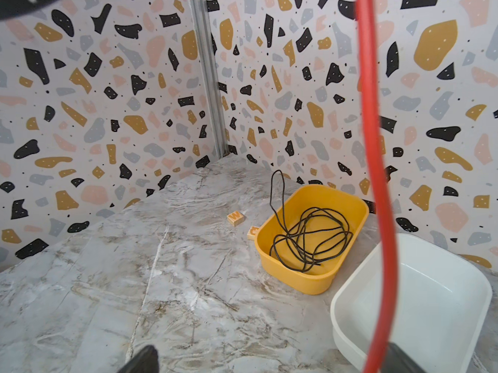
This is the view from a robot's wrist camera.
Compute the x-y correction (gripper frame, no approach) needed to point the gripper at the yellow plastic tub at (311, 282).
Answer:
Move the gripper 7.1 cm to the right and 18.6 cm down.
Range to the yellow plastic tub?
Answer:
40.3 cm from the camera.
